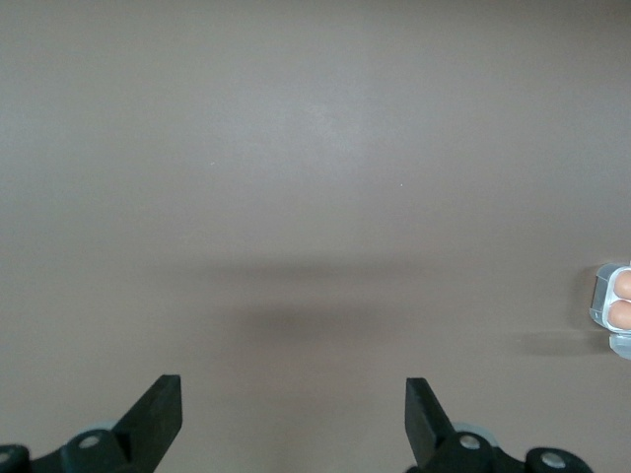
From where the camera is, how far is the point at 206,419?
60.4 centimetres

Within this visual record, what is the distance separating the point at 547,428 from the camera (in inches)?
24.31

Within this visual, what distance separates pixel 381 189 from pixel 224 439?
466 mm

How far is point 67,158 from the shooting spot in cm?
54.0

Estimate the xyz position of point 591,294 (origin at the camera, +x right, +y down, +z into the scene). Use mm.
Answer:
(422, 83, 586)

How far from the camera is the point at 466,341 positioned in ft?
1.944

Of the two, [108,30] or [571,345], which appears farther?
[571,345]

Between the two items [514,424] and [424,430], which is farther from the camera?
[514,424]

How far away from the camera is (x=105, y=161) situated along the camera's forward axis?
54.1 centimetres

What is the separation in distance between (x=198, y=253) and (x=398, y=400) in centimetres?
38.7

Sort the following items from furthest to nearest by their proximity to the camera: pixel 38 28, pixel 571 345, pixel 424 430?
pixel 571 345 > pixel 38 28 > pixel 424 430

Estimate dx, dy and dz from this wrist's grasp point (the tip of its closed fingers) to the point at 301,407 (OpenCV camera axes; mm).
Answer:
(-17, 202, 439)

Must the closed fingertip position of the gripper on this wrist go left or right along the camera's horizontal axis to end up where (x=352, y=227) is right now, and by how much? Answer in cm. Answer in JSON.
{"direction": "right", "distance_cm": 6.0}

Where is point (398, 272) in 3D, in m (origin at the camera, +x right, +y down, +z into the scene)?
(0.120, 0.048, 0.574)

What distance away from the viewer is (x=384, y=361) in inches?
23.40

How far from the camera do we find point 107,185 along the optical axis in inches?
21.51

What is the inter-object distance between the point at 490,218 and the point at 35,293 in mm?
689

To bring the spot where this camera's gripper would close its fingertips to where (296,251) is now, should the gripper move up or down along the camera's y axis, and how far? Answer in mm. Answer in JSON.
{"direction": "up", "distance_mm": 46}

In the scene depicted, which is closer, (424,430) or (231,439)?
(424,430)

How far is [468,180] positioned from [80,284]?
0.595 meters

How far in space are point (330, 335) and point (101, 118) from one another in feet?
1.498

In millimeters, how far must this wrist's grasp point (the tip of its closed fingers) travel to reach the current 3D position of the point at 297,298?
413

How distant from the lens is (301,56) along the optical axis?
20.69 inches

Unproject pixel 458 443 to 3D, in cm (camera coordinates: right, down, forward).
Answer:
(3.9, 5.6, 10.4)

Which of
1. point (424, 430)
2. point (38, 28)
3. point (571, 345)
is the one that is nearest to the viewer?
point (424, 430)

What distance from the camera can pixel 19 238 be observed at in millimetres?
555

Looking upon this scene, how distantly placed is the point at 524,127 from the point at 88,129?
620mm
